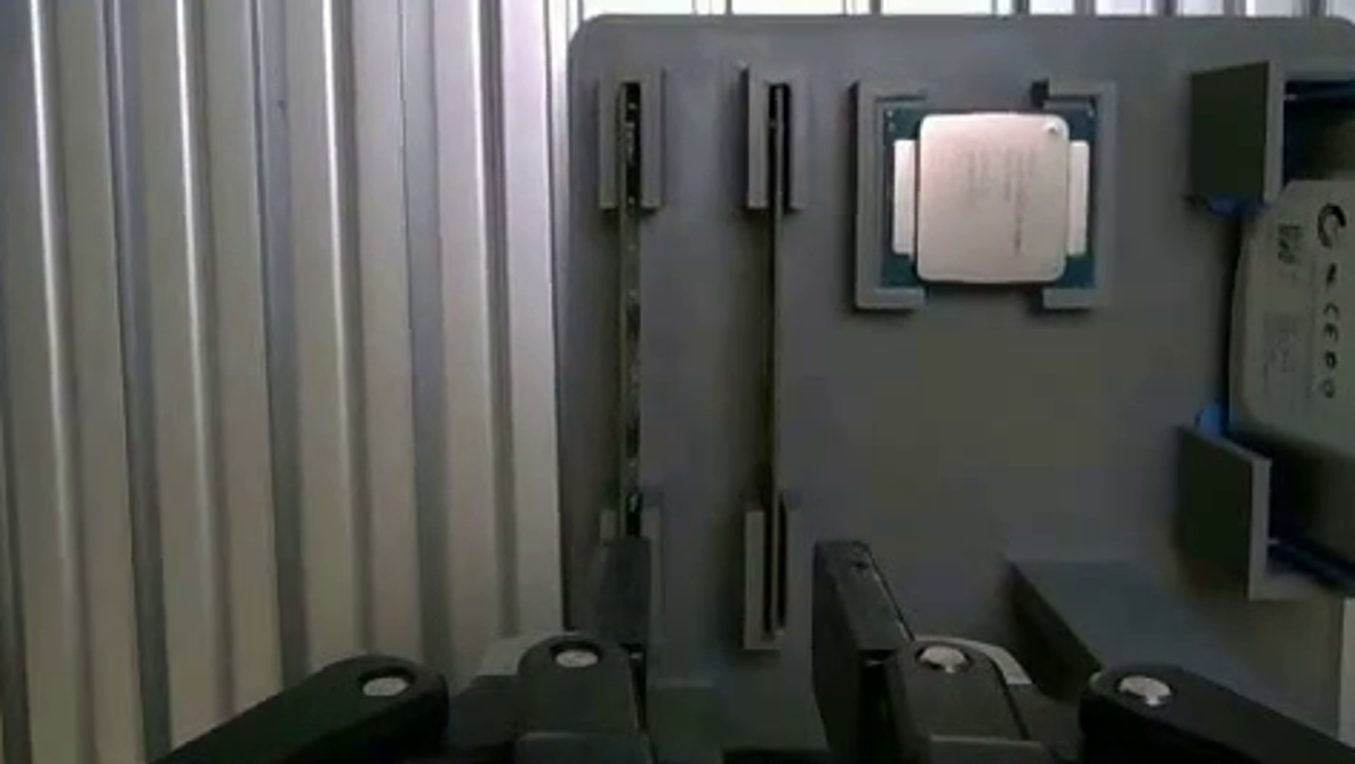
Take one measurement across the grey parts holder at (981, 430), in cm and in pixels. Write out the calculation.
Physical size ≈ 17.3 cm
Opposite edges: (564, 381), (1222, 381)
Size in the image = 1222 − 564 = 658 px
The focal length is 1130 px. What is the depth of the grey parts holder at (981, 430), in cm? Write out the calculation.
Depth = focal length × physical size / size in the image = 1130 × 17.3 / 658 = 29.7 cm
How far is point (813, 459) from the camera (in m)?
0.297
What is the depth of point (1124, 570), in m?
0.290
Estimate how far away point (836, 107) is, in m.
0.291
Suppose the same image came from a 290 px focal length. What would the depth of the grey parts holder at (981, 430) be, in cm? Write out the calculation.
Depth = focal length × physical size / size in the image = 290 × 17.3 / 658 = 7.6 cm
